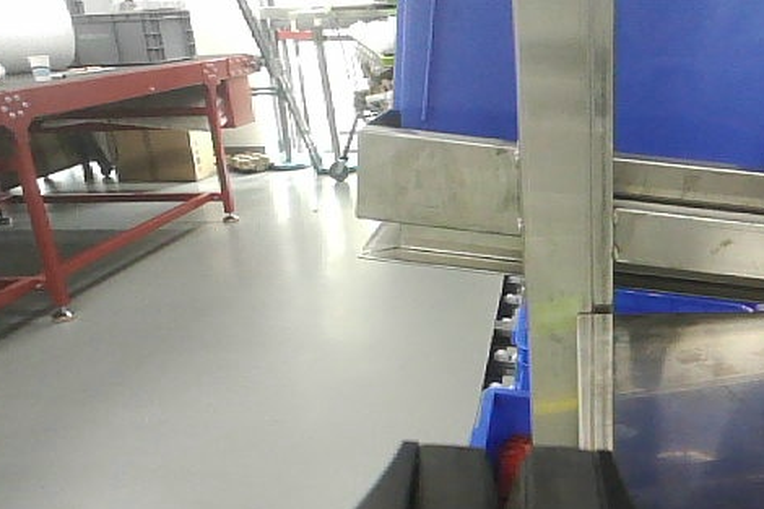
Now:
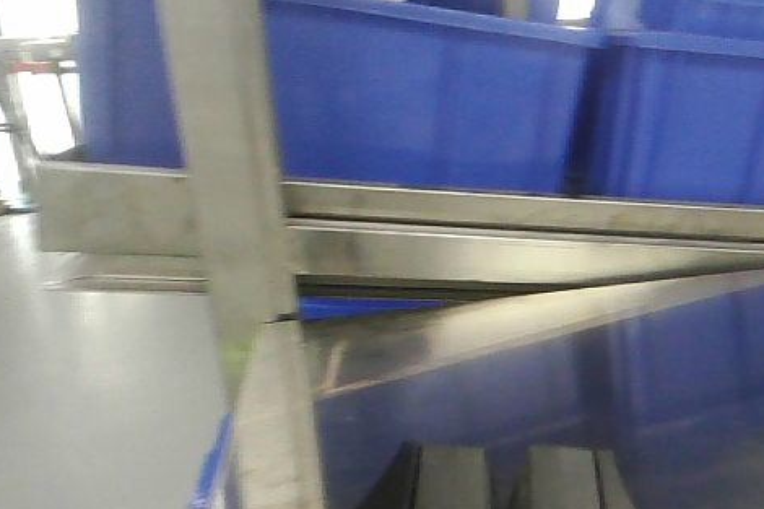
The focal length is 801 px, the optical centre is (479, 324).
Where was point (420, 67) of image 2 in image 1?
out of view
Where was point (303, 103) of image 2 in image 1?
[630, 69]
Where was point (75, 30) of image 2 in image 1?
out of view
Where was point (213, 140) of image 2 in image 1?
[551, 109]
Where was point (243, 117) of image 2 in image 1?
[586, 84]
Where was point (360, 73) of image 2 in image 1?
[698, 36]
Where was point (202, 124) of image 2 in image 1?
[542, 91]
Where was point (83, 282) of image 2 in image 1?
[393, 253]
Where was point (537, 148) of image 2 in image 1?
out of view
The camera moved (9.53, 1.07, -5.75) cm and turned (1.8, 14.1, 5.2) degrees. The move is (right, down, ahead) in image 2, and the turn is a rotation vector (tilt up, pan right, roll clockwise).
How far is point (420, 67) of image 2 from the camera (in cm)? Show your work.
Match in image 1: out of view, so can't triangulate
Estimated depth ≈ 70.9 cm
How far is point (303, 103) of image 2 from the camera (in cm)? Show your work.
Match in image 1: (630, 69)
Lens distortion: small
With the camera's turn undone = (630, 69) rotated by (-1.8, -14.1, -5.2) degrees = (409, 96)
Shift in x = 409 - 303 = 106 px
Pixels from centre = 409 - 479 = -70 px
Depth = (focal length * move right - pixels from centre * move ahead) / shift = (801 * 9.53 - (-70) * (-5.75)) / 106 = (7633.53 - 402.5) / 106 = 7231.03 / 106 = 68.2 cm
